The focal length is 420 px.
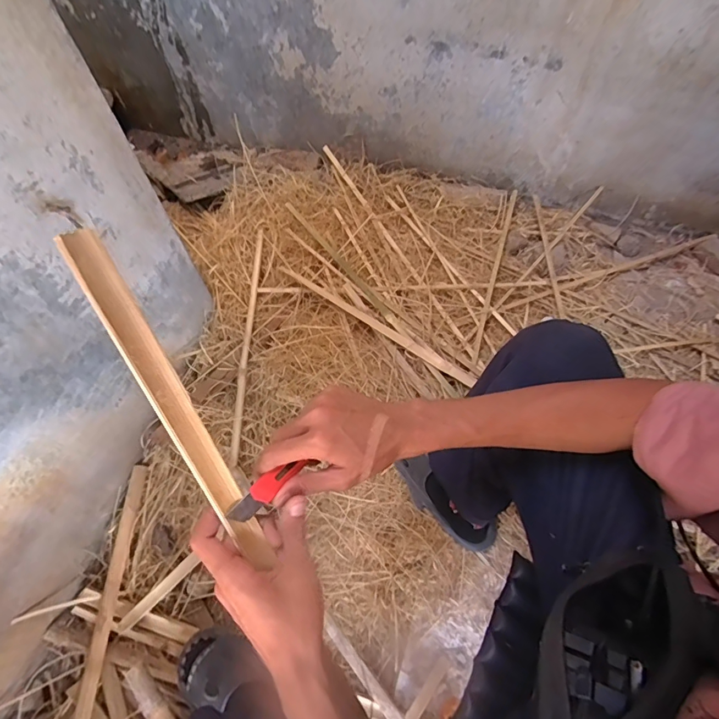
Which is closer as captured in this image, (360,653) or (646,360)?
(360,653)

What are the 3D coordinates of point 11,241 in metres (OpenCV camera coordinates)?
(-0.467, -0.158, 0.569)

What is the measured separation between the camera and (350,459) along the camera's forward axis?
389 millimetres

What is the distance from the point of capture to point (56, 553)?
0.789 m

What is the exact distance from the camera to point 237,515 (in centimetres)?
37.2

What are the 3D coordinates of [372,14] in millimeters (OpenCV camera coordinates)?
(31, -841, 1033)

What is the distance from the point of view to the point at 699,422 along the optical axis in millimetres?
356

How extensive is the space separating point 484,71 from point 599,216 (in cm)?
57.0

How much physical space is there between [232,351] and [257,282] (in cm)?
21.3

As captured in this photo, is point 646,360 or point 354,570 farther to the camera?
point 646,360

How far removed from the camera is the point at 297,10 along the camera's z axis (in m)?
1.082

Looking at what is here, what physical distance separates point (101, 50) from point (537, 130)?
1.352 metres

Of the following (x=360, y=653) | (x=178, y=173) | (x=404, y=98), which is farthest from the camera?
(x=178, y=173)

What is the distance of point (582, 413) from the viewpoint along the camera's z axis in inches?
16.54

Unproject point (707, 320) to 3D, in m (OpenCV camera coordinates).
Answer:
(0.930, -0.104, 1.134)

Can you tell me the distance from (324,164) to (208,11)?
483 mm

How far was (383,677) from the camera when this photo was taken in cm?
79.2

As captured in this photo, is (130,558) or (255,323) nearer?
(130,558)

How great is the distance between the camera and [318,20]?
1086 millimetres

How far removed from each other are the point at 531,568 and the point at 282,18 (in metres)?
1.369

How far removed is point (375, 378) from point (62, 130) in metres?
0.710

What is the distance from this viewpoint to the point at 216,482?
36.2cm

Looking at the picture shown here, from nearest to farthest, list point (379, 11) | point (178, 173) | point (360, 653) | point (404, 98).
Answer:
point (360, 653)
point (379, 11)
point (404, 98)
point (178, 173)
